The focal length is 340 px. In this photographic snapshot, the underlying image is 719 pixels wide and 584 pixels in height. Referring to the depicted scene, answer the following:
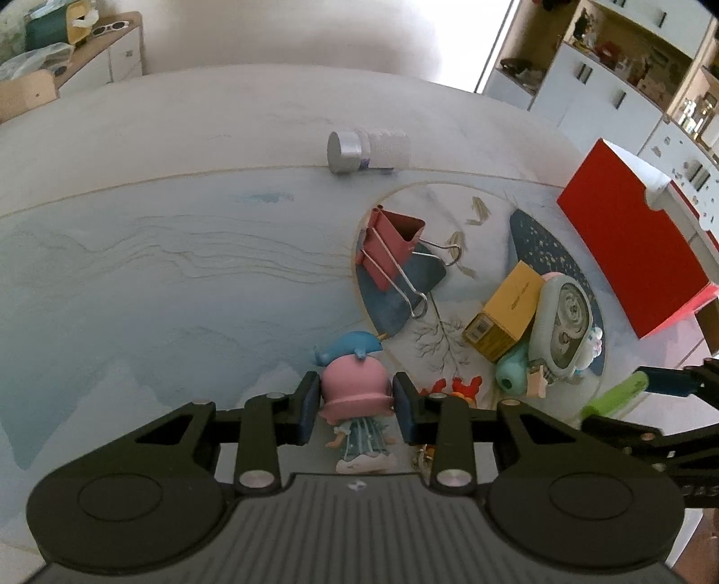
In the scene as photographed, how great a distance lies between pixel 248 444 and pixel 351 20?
120.0cm

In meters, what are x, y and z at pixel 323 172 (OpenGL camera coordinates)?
(-0.029, 0.110, -0.275)

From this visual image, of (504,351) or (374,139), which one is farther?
(374,139)

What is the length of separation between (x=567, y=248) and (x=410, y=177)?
182 mm

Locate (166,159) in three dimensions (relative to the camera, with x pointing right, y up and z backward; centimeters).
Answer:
(-17.2, 12.7, -24.9)

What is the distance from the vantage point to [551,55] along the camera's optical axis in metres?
1.87

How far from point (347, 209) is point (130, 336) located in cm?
17.9

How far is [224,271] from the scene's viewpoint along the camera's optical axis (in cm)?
20.0

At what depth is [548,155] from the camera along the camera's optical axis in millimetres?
438

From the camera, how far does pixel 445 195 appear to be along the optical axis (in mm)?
295

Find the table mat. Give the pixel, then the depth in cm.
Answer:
[135,269], 18.5 cm

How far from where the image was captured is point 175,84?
33.7 cm

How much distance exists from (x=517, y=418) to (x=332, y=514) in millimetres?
57

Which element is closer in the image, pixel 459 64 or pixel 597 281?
pixel 597 281

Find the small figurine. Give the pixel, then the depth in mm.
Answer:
(357, 395), 134 mm

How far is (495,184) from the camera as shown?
13.04 inches

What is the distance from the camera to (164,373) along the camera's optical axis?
15.6 centimetres

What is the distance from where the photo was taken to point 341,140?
25.0 centimetres

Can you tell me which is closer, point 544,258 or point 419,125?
point 544,258
